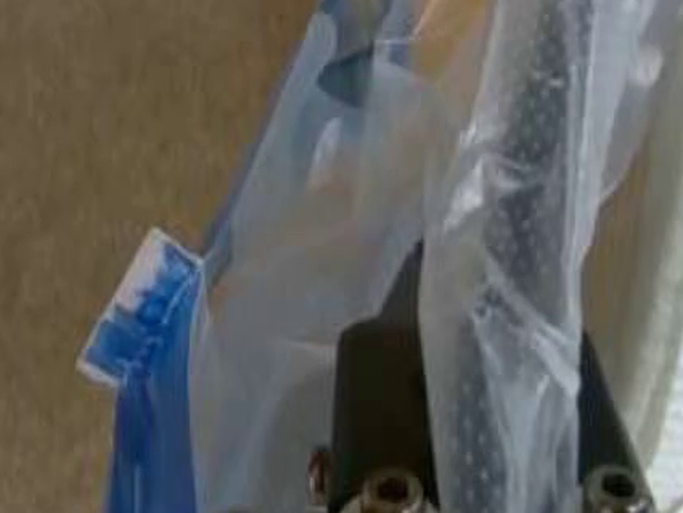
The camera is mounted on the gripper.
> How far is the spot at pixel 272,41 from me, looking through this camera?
About 0.653 m
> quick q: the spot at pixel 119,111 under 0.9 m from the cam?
Yes
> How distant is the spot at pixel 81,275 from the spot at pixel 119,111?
About 0.109 m
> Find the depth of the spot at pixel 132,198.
About 0.584 m
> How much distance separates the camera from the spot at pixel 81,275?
About 0.556 m
